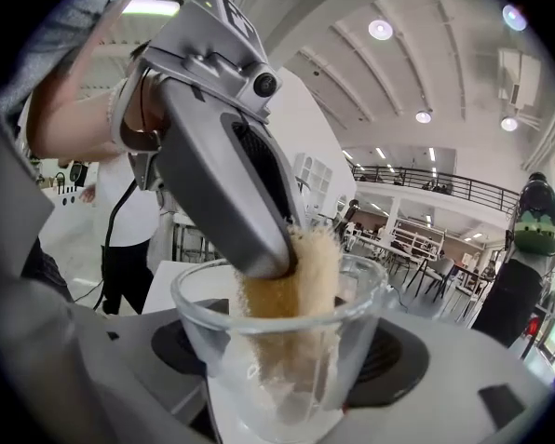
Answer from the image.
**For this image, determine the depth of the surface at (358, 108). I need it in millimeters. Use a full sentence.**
The surface at (358, 108) lies at roughly 4669 mm from the camera.

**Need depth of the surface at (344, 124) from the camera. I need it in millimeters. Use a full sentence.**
Measured from the camera, the surface at (344, 124) is 6022 mm away.

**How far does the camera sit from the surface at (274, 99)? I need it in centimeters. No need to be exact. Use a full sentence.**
The surface at (274, 99) is at a depth of 220 cm.

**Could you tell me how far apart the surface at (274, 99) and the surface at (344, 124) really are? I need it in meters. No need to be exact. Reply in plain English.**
Straight-line distance, the surface at (274, 99) to the surface at (344, 124): 5.82 m.

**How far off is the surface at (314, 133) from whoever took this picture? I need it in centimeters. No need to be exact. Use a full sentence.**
The z-distance from the camera to the surface at (314, 133) is 291 cm.

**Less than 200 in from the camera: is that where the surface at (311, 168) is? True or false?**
True

